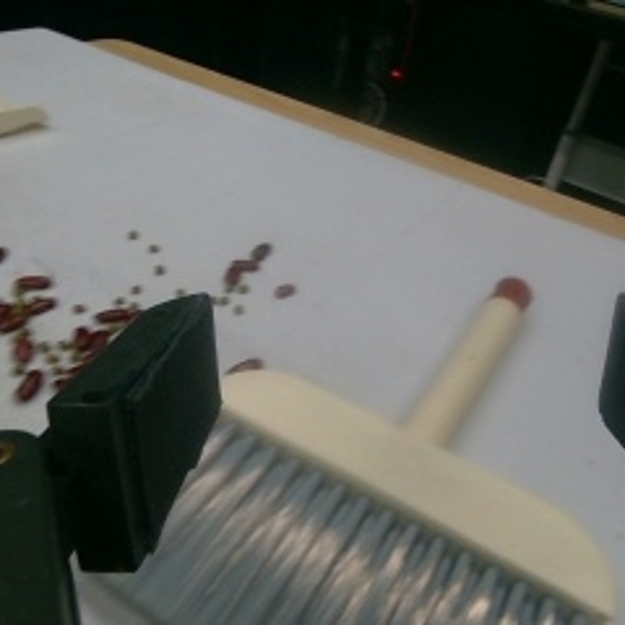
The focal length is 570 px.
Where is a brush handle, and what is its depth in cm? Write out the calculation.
Location: (470, 368)
Edges: (453, 351), (491, 374)
Size in the image = sqrt((491 - 453)^2 + (374 - 351)^2) = 44 px
Actual size ≈ 2.2 cm
Depth = focal length * actual size / size in the image = 570 * 2.2 / 44 = 28.5 cm
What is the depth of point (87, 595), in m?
0.17
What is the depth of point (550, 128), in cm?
163.9
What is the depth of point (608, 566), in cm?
21.2
